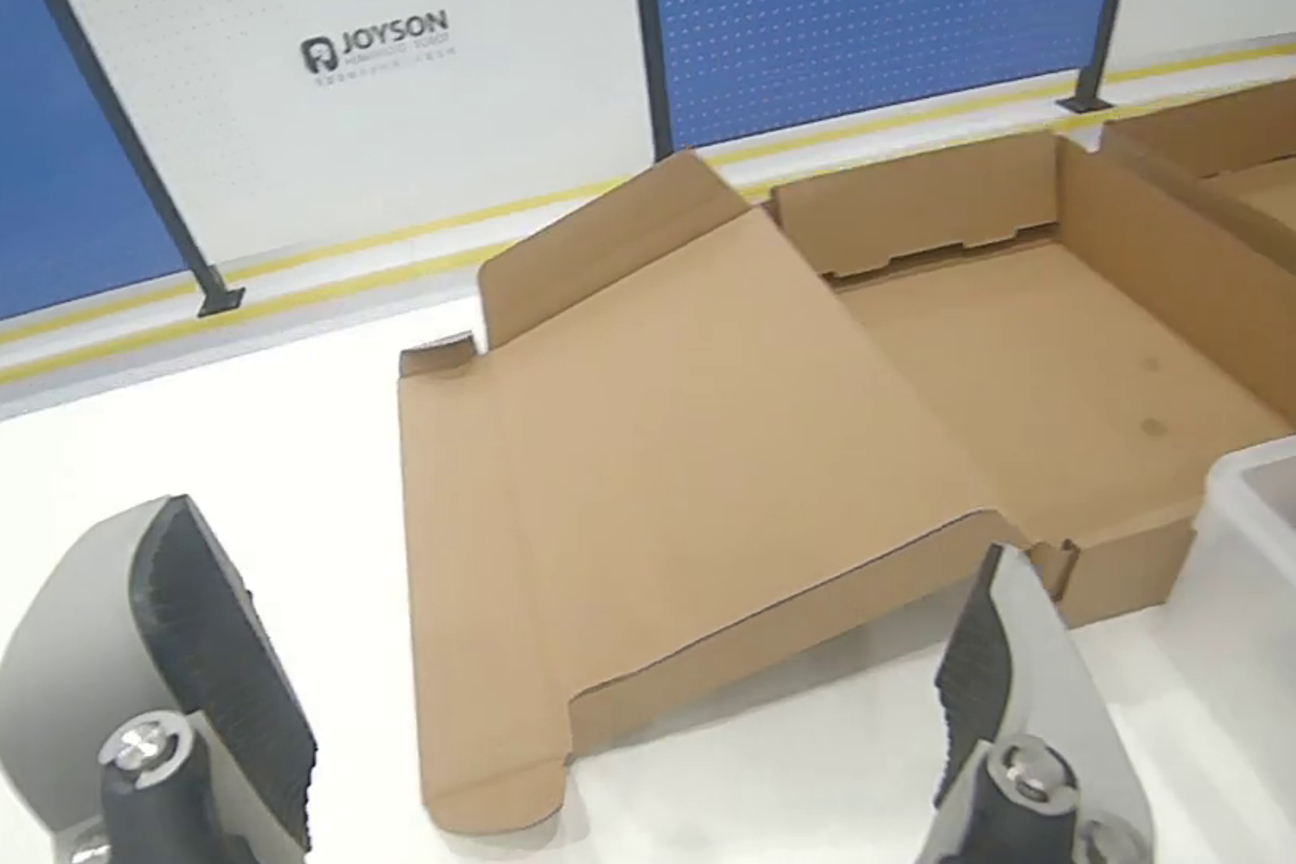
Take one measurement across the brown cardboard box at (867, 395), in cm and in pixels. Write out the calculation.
True size ≈ 49.0 cm
Endpoints: (409, 559), (1260, 255)
Apparent size = √((1260 - 409)² + (559 - 255)²) = 904 px
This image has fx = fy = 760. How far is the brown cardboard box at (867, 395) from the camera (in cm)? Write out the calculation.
Distance = focal length · true size / apparent size = 760 · 49.0 / 904 = 41.2 cm
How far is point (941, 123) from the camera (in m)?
2.46
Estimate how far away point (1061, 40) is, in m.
2.34
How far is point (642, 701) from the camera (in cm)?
29.0
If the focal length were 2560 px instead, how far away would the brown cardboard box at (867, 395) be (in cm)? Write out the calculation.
Distance = focal length · true size / apparent size = 2560 · 49.0 / 904 = 138.8 cm
